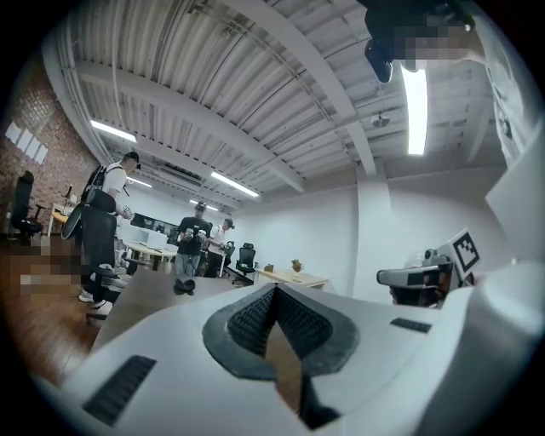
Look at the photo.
Depth estimate for the spot at 358,272, please. (Unit: meters) Answer in JSON.
Answer:
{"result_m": 1.75}
What's the camera depth reading for the spot at 280,121? (Unit: meters) Answer in JSON.
Answer:
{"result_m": 1.71}
How far does the spot at 221,145 lie from the point of view of this shot? (Unit: meters) Answer in JSON.
Answer:
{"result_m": 2.35}
